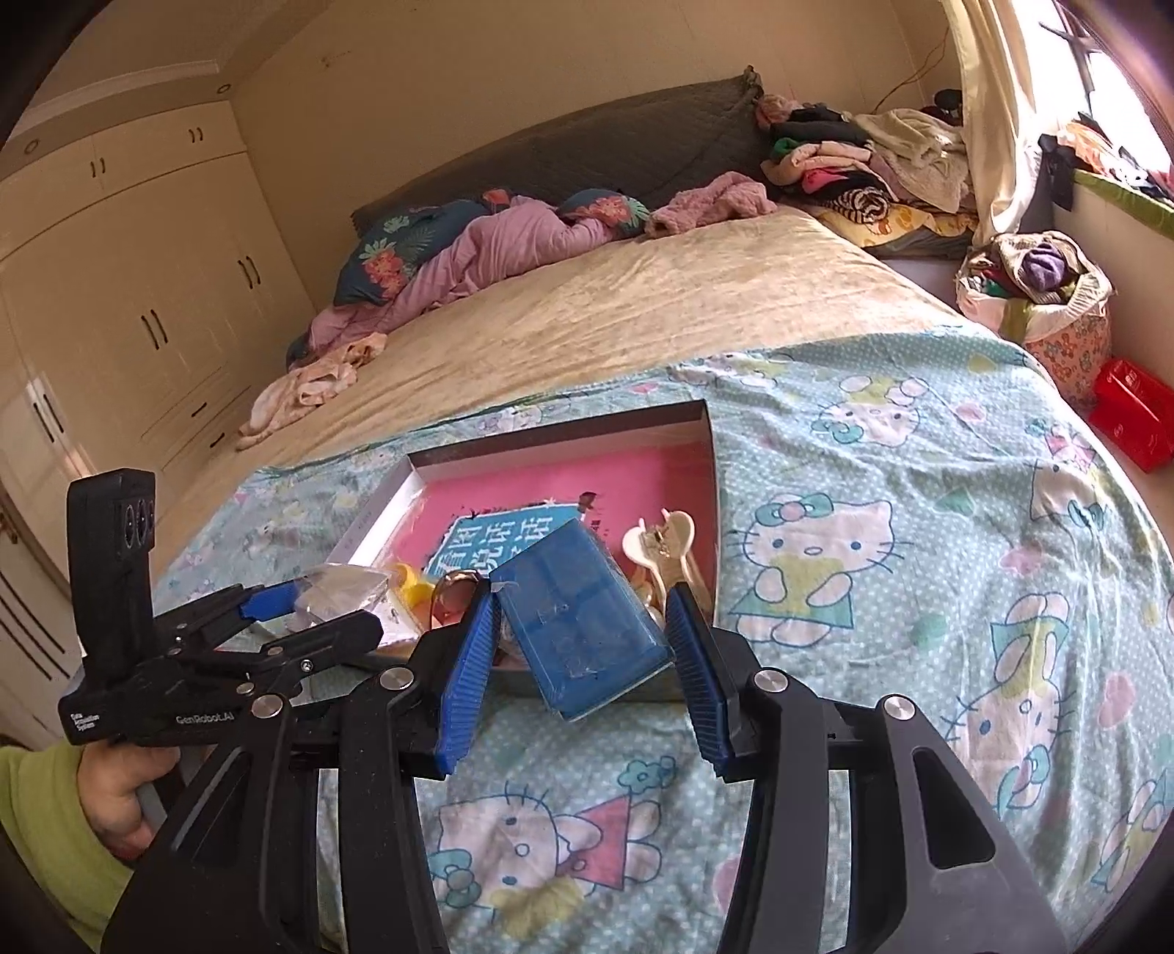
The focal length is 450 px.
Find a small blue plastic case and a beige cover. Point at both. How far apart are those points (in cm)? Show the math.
Small blue plastic case: at (588, 641), depth ≈ 9.9 cm
Beige cover: at (776, 279), depth ≈ 65.6 cm
Gap across the image ≈ 49.8 cm
Depth gap = 65.6 - 9.9 = 55.7 cm
Distance = sqrt(gap across the image^2 + depth gap^2) = sqrt(49.8^2 + 55.7^2) = 74.7 cm
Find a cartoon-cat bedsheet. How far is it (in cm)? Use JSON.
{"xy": [931, 531], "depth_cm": 20.7}
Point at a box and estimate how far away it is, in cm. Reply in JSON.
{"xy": [629, 465], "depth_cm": 36.5}
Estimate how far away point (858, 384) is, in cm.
35.4
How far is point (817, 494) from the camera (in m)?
0.27
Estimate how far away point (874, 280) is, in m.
0.55
